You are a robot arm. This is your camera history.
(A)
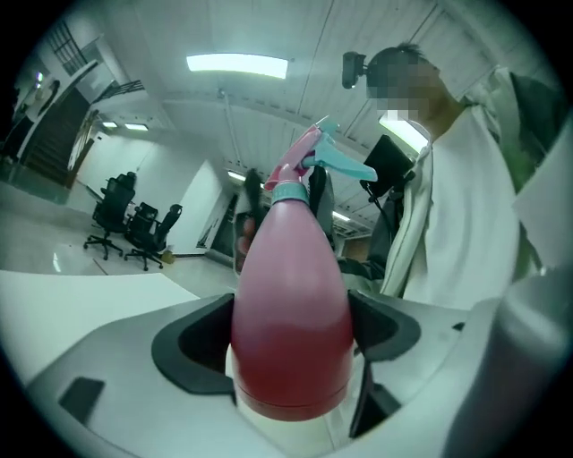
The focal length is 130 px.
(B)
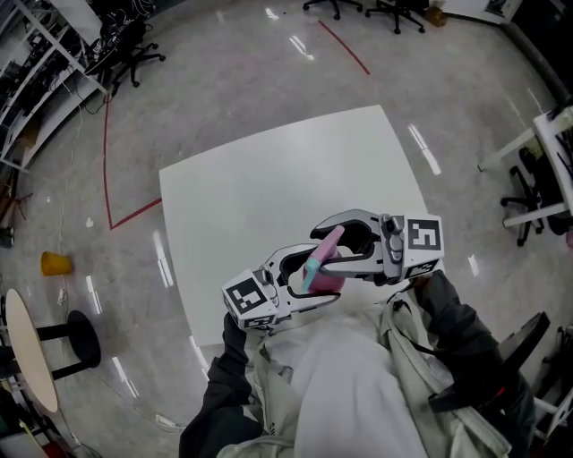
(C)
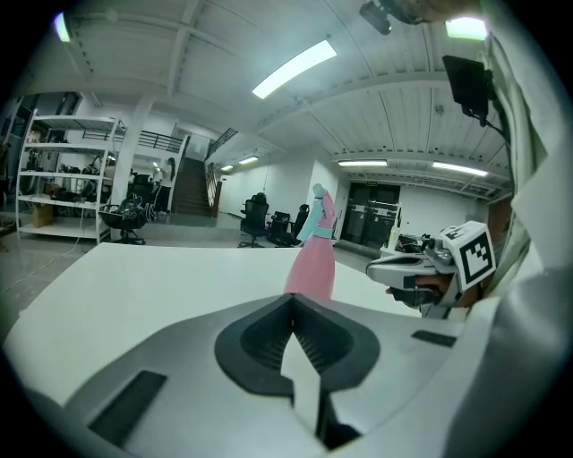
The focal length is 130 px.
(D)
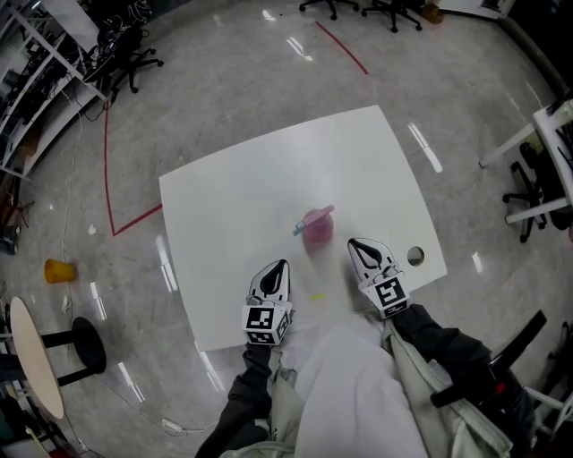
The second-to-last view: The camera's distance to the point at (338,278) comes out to 0.41m.
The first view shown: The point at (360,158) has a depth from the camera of 1.36m.
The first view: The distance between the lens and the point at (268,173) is 2.48m.
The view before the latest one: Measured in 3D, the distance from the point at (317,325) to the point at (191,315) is 0.21m.
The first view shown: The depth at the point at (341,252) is 4.60m.
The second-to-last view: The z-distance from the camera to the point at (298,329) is 0.09m.
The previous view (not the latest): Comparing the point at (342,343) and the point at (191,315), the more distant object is the point at (191,315).
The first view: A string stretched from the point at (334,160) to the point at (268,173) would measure 2.62m.
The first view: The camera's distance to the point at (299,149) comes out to 0.11m.
